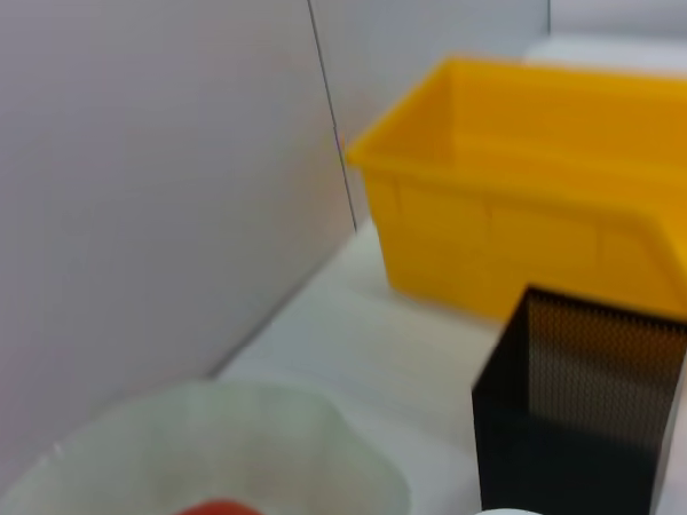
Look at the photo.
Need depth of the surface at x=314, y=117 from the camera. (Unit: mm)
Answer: 497 mm
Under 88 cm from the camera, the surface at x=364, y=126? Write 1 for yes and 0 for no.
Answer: 1
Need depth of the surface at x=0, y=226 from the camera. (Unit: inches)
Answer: 13.1 in
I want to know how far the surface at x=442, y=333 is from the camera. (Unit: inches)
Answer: 18.4 in
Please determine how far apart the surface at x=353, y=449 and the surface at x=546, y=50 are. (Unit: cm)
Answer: 58.0 cm
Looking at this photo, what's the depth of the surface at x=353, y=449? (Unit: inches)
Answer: 13.5 in
